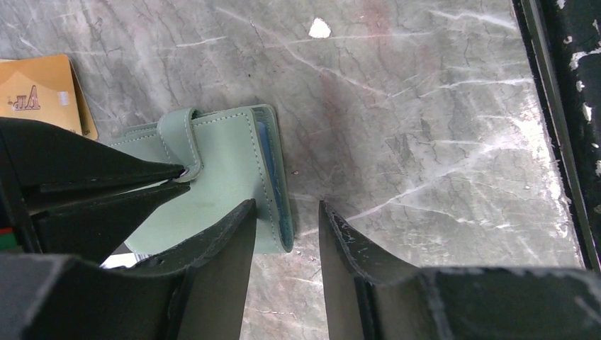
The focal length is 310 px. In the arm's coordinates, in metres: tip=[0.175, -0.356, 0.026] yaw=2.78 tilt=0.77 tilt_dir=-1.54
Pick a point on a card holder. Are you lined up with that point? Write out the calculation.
Card holder: at (220, 170)
Where the gripper would land if lowered vertically: (297, 200)
Gap right in the image ≈ -0.034 m
Gap up in the image ≈ 0.017 m
Image right, in the arm's axes = (cos(yaw), sin(yaw)) = (cos(2.78), sin(2.78)) = (-0.935, 0.354)
Image up, in the arm's axes = (-sin(yaw), cos(yaw)) = (-0.354, -0.935)
Move = gap right * image right + gap up * image up = -0.034 * (-0.935, 0.354) + 0.017 * (-0.354, -0.935) = (0.026, -0.028) m
Target = tip + move = (0.175, -0.356) + (0.026, -0.028) = (0.201, -0.384) m
Distance to move = sqrt(0.026^2 + (-0.028)^2) = 0.038 m
Lined up (within 0.02 m)? 0.038 >= 0.02, so no
